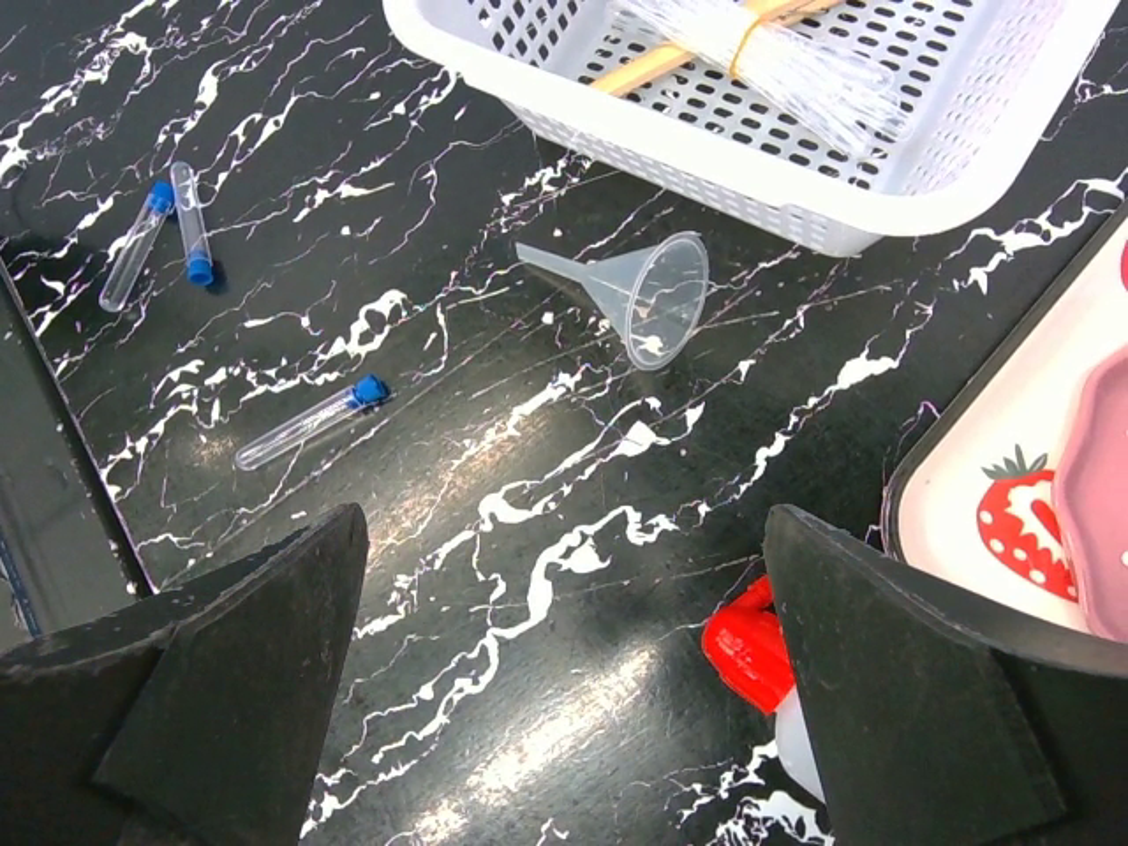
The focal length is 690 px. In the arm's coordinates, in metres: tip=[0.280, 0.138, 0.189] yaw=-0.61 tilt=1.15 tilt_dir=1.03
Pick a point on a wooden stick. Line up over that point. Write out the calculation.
Wooden stick: pixel (656, 62)
Where the gripper would land: (636, 575)
Offset right in the picture ≈ 0.023 m
Offset up in the picture ≈ 0.257 m
Picture right, in the arm's axes = (cos(yaw), sin(yaw)) = (cos(-0.61), sin(-0.61)) = (0.820, -0.573)
Picture up, in the arm's axes = (-sin(yaw), cos(yaw)) = (0.573, 0.820)
Move = offset right · picture right + offset up · picture up = 0.023 · (0.820, -0.573) + 0.257 · (0.573, 0.820) = (0.166, 0.198) m
Goal = tip + move = (0.280, 0.138) + (0.166, 0.198) = (0.446, 0.336) m
Distance to move = √(0.166² + 0.198²) = 0.258 m
Lined up already (within 0.02 m)? 0.258 ≥ 0.02, so no
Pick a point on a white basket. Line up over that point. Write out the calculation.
White basket: pixel (984, 69)
Where the gripper would land: (636, 575)
Offset right in the picture ≈ 0.169 m
Offset up in the picture ≈ 0.214 m
Picture right, in the arm's axes = (cos(yaw), sin(yaw)) = (cos(-0.61), sin(-0.61)) = (0.820, -0.573)
Picture up, in the arm's axes = (-sin(yaw), cos(yaw)) = (0.573, 0.820)
Move = offset right · picture right + offset up · picture up = 0.169 · (0.820, -0.573) + 0.214 · (0.573, 0.820) = (0.261, 0.079) m
Goal = tip + move = (0.280, 0.138) + (0.261, 0.079) = (0.541, 0.217) m
Distance to move = √(0.261² + 0.079²) = 0.273 m
Lined up already (within 0.02 m)? 0.273 ≥ 0.02, so no
